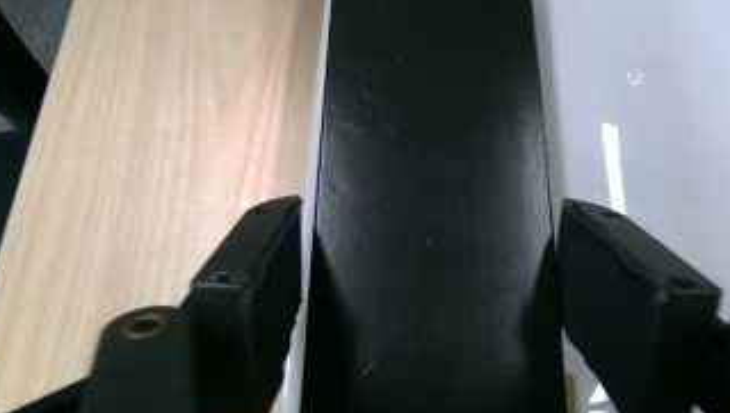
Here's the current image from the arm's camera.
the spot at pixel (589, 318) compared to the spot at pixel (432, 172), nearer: The spot at pixel (589, 318)
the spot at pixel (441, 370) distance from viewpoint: 9 cm
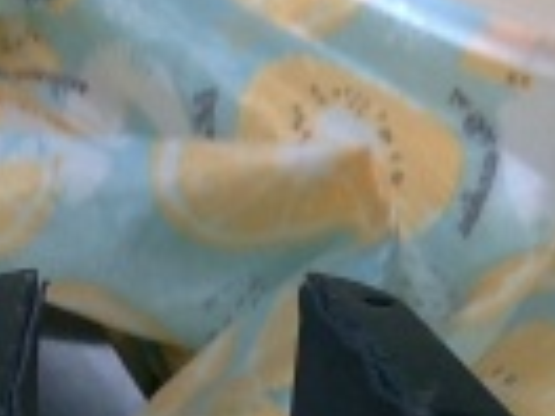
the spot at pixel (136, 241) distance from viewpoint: 17 cm
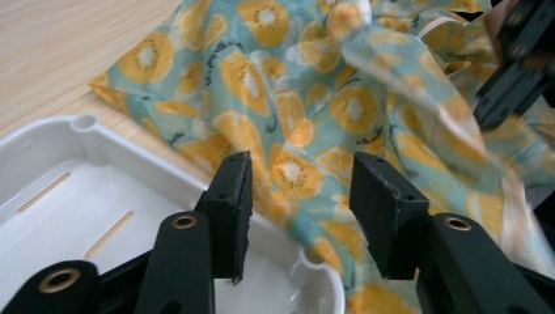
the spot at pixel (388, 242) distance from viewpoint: 8 cm
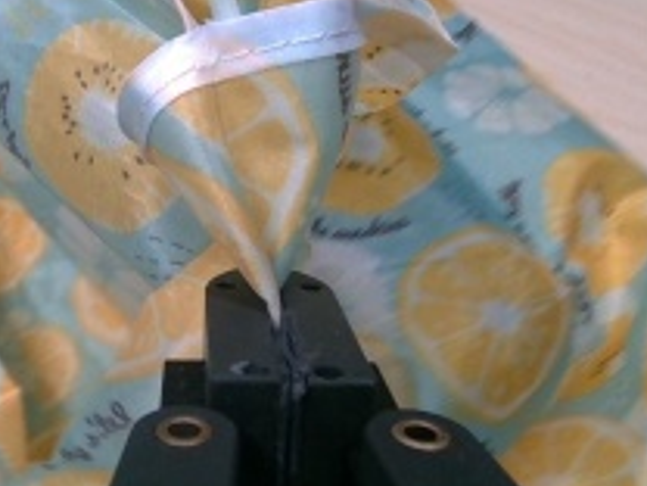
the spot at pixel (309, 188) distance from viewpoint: 10 cm
